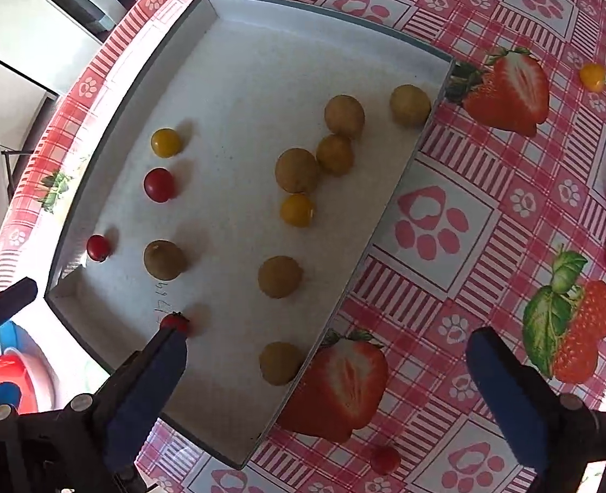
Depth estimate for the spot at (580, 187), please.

The distance between the lens and the spot at (580, 187) is 17.1 centimeters.

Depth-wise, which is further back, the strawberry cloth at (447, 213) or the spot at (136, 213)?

Between the strawberry cloth at (447, 213) and the spot at (136, 213), the more distant from the lens is the spot at (136, 213).

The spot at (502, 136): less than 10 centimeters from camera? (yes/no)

no

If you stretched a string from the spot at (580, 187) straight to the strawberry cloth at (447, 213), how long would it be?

A straight line from the spot at (580, 187) to the strawberry cloth at (447, 213) would be 10.8 centimeters long.

